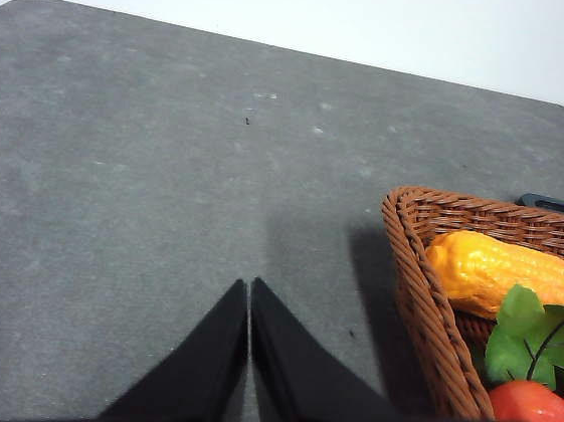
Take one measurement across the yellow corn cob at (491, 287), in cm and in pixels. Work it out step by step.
True span: about 4.6 cm
Edges: (482, 317), (505, 243)
Apparent span = sqrt((505 - 482)^2 + (317 - 243)^2) = 77 px
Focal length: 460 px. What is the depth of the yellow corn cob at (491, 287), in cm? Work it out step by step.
Depth = focal length * true span / apparent span = 460 * 4.6 / 77 = 27.5 cm
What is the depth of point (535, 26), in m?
0.711
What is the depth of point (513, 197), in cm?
46.8
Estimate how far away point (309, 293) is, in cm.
29.8
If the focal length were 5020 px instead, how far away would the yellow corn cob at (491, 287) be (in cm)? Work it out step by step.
Depth = focal length * true span / apparent span = 5020 * 4.6 / 77 = 299.9 cm
